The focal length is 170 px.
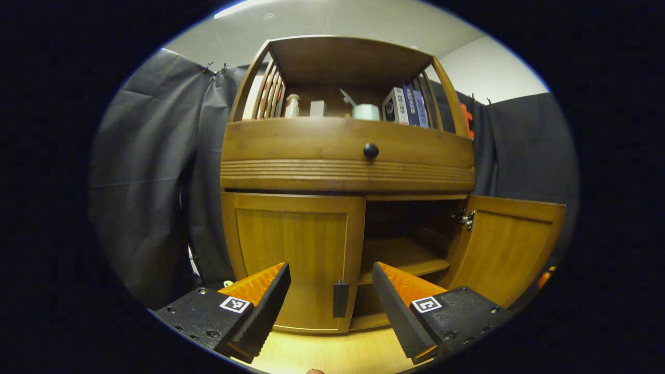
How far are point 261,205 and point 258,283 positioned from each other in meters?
0.18

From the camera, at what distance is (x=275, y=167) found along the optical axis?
0.824 feet

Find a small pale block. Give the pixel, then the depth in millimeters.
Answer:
[318,108], 486 millimeters

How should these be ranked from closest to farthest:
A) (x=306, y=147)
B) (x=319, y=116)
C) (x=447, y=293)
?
(x=447, y=293) → (x=306, y=147) → (x=319, y=116)

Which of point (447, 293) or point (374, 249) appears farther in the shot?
point (374, 249)

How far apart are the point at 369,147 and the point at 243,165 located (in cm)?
20.7

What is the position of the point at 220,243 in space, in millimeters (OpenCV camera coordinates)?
(-493, 274, 577)

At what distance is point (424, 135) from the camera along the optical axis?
0.840 ft

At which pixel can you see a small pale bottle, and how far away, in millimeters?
[292,105], 448 millimeters

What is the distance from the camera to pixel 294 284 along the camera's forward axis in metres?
0.28

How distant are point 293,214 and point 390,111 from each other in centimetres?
47.0

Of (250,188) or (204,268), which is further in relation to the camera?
(204,268)

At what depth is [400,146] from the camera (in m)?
0.26

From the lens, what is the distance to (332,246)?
28.1 cm

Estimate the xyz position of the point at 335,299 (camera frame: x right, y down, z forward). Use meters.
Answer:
(0.007, 0.258, 0.272)

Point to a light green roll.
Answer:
(366, 111)

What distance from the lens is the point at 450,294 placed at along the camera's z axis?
61 mm

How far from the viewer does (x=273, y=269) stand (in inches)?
4.91

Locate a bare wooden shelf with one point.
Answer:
(402, 257)

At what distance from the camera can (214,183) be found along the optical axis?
569 mm

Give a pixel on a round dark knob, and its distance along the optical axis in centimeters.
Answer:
(371, 150), 23.8 centimeters

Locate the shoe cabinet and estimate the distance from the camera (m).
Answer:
[347, 156], 0.254 m

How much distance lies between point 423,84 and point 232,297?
668 millimetres
